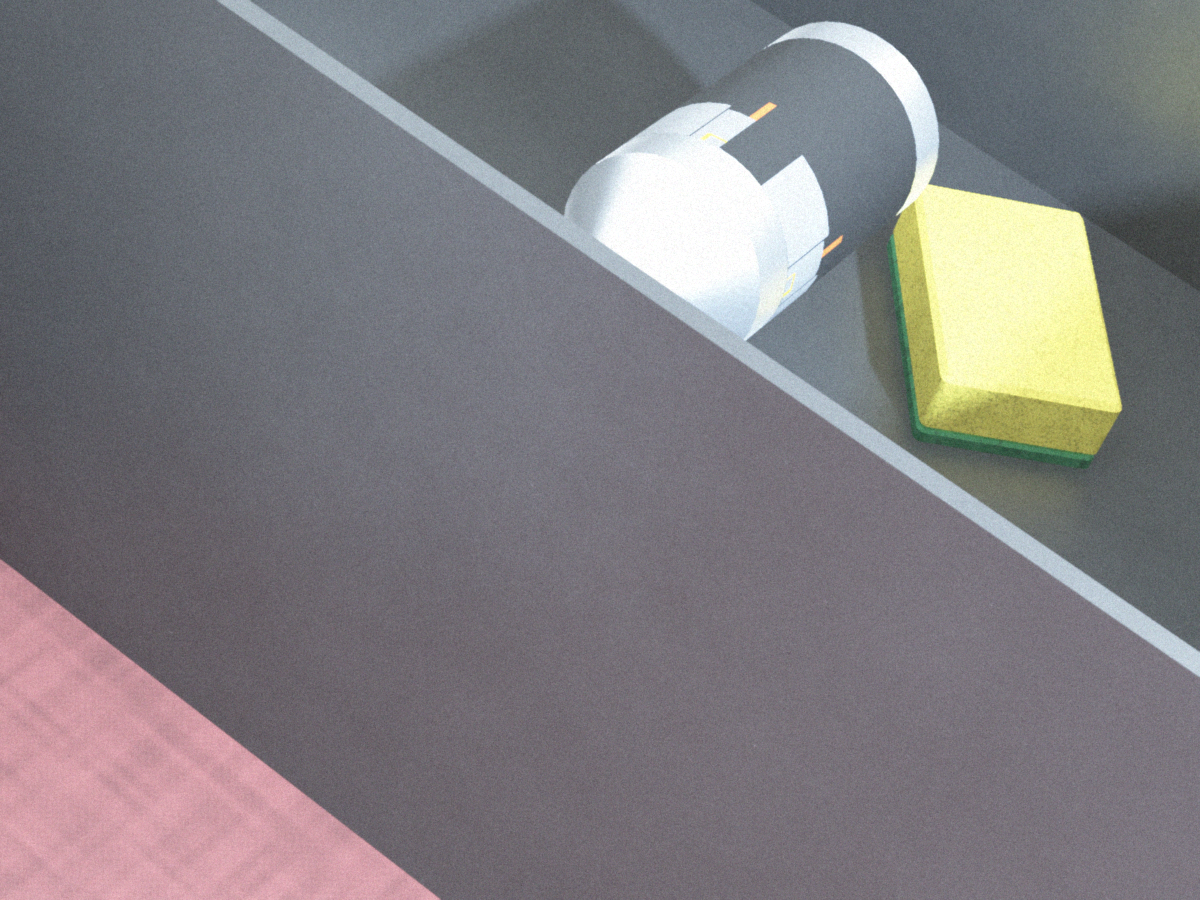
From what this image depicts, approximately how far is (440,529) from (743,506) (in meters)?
0.092

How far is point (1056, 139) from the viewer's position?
0.980m

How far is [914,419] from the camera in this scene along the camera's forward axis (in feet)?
2.913

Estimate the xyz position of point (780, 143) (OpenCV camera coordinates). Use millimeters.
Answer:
(52, -88, 793)

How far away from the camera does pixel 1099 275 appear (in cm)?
96.9

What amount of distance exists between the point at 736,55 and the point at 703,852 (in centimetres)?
42.1

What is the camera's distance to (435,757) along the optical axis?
2.284 ft

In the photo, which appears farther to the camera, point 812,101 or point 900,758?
point 812,101

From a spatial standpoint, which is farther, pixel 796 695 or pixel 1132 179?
pixel 1132 179

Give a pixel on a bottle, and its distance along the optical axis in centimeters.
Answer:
(767,173), 78.3 centimeters

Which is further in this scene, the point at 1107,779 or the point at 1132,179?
the point at 1132,179

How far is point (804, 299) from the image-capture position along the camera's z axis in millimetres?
920

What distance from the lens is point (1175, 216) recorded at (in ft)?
3.174

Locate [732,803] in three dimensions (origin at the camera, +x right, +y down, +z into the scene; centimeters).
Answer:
(3.1, 8.1, 64.0)

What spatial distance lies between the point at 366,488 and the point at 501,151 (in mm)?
296

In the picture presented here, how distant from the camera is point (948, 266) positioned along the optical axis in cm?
90.3

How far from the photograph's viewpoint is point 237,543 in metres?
0.698

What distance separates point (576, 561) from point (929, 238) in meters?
0.319
